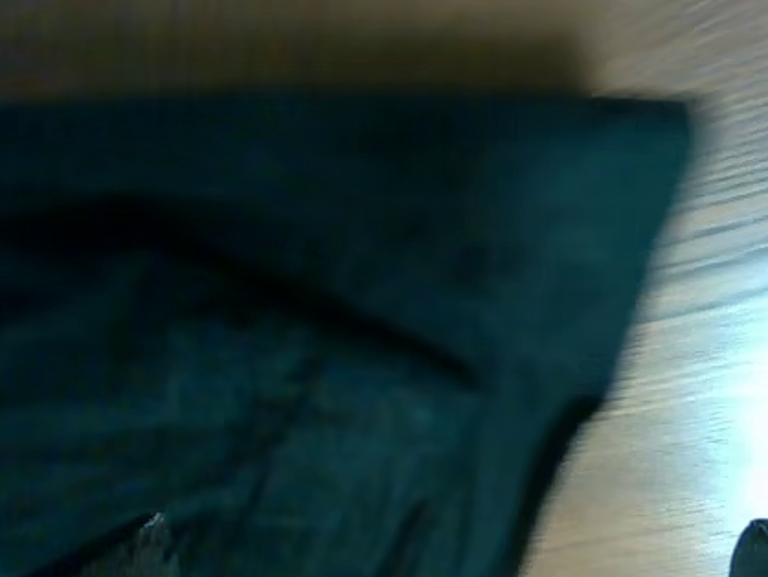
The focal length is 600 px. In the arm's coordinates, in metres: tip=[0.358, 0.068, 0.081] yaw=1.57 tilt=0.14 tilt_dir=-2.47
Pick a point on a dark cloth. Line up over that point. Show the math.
Dark cloth: pixel (239, 331)
Going straight down, the gripper lands at: (482, 347)
Error right in the picture ≈ -0.077 m
Error up in the picture ≈ 0.002 m
Picture right, in the arm's axes = (cos(yaw), sin(yaw)) = (cos(1.57), sin(1.57)) = (0.001, 1.000)
Picture up, in the arm's axes = (-sin(yaw), cos(yaw)) = (-1.000, 0.001)
Move = error right × picture right + error up × picture up = -0.077 × (0.001, 1.000) + 0.002 × (-1.000, 0.001) = (-0.002, -0.077) m
Goal = tip + move = (0.358, 0.068) + (-0.002, -0.077) = (0.356, -0.009) m
Length of the move = √((-0.002)² + (-0.077)²) = 0.077 m
Already lined up (within 0.02 m)? 0.077 ≥ 0.02, so no
